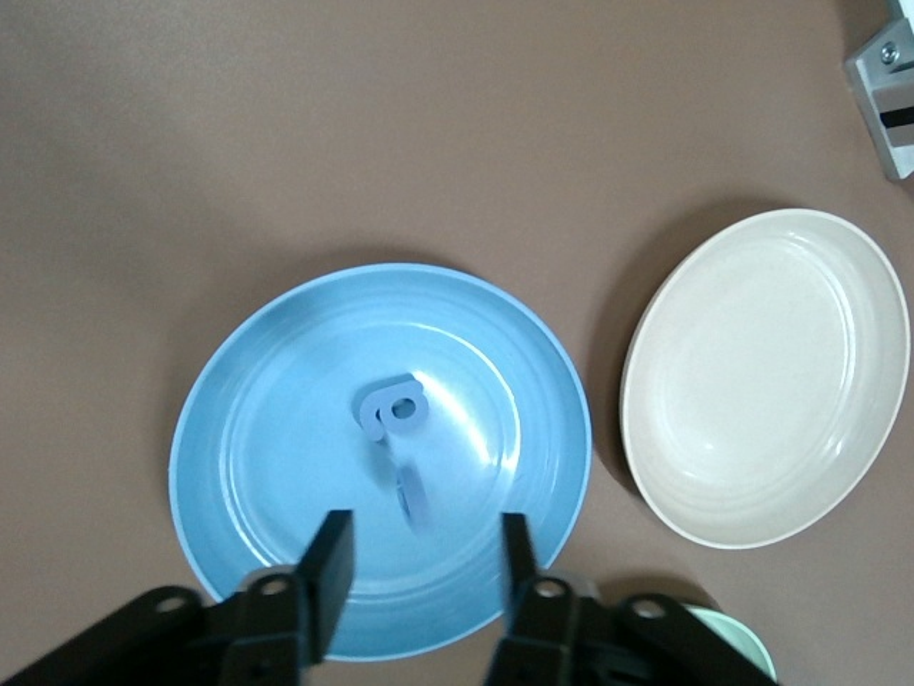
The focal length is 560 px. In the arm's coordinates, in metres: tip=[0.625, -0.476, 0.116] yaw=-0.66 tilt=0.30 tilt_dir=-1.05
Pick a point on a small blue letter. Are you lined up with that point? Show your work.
Small blue letter: pixel (390, 409)
Going straight down, the gripper lands at: (377, 436)
Offset right in the picture ≈ 0.006 m
Offset up in the picture ≈ 0.014 m
Picture right, in the arm's axes = (cos(yaw), sin(yaw)) = (cos(-0.66), sin(-0.66)) = (0.790, -0.613)
Picture up, in the arm's axes = (-sin(yaw), cos(yaw)) = (0.613, 0.790)
Move = offset right * picture right + offset up * picture up = 0.006 * (0.790, -0.613) + 0.014 * (0.613, 0.790) = (0.013, 0.007) m
New position = tip + move = (0.625, -0.476) + (0.013, 0.007) = (0.638, -0.469) m
Length of the move = sqrt(0.013^2 + 0.007^2) = 0.015 m
Lined up (within 0.02 m)? 0.015 < 0.02, so yes
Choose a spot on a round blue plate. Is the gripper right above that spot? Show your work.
Round blue plate: pixel (273, 370)
Going straight down, the gripper lands at: (377, 436)
Offset right in the picture ≈ -0.045 m
Offset up in the picture ≈ 0.036 m
Picture right, in the arm's axes = (cos(yaw), sin(yaw)) = (cos(-0.66), sin(-0.66)) = (0.790, -0.613)
Picture up, in the arm's axes = (-sin(yaw), cos(yaw)) = (0.613, 0.790)
Move = offset right * picture right + offset up * picture up = -0.045 * (0.790, -0.613) + 0.036 * (0.613, 0.790) = (-0.013, 0.056) m
New position = tip + move = (0.625, -0.476) + (-0.013, 0.056) = (0.612, -0.420) m
Length of the move = sqrt((-0.013)^2 + 0.056^2) = 0.057 m
Lined up (within 0.02 m)? 0.057 >= 0.02, so no
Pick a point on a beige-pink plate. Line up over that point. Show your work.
Beige-pink plate: pixel (771, 373)
Going straight down, the gripper lands at: (377, 436)
Offset right in the picture ≈ 0.239 m
Offset up in the picture ≈ 0.008 m
Picture right, in the arm's axes = (cos(yaw), sin(yaw)) = (cos(-0.66), sin(-0.66)) = (0.790, -0.613)
Picture up, in the arm's axes = (-sin(yaw), cos(yaw)) = (0.613, 0.790)
Move = offset right * picture right + offset up * picture up = 0.239 * (0.790, -0.613) + 0.008 * (0.613, 0.790) = (0.194, -0.140) m
New position = tip + move = (0.625, -0.476) + (0.194, -0.140) = (0.819, -0.616) m
Length of the move = sqrt(0.194^2 + (-0.140)^2) = 0.239 m
Already lined up (within 0.02 m)? 0.239 >= 0.02, so no
